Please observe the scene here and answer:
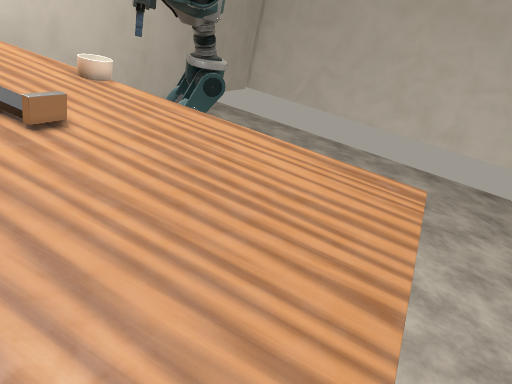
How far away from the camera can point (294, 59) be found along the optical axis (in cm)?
600.6

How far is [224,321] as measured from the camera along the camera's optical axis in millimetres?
365

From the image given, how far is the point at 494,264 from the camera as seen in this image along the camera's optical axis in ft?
8.093

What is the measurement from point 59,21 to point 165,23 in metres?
1.315

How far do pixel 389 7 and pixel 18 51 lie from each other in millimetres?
5216

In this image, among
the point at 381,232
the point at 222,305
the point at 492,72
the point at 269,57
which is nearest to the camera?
the point at 222,305

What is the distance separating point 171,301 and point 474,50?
5785 millimetres

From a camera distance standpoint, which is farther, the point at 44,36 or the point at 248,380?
the point at 44,36

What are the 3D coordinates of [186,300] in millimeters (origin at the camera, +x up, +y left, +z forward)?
(-111, 71, 379)

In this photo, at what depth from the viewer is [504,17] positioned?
467.5 centimetres

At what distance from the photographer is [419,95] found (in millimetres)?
5358

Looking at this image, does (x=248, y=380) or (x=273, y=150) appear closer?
(x=248, y=380)

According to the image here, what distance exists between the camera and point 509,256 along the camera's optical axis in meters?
2.626

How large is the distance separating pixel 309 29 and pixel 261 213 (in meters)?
5.840

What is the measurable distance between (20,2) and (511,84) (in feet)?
18.034

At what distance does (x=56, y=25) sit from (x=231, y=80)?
310.2cm

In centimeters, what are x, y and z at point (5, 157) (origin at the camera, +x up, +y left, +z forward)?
(5.3, 38.5, 56.9)

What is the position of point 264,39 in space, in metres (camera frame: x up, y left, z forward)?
(2.524, -0.141, 6.128)

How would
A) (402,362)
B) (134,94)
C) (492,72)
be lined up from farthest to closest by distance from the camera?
(492,72), (402,362), (134,94)

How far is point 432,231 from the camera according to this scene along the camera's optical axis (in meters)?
2.729

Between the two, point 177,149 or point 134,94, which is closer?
point 177,149

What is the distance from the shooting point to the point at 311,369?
1.100 feet

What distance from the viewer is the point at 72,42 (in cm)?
318.0
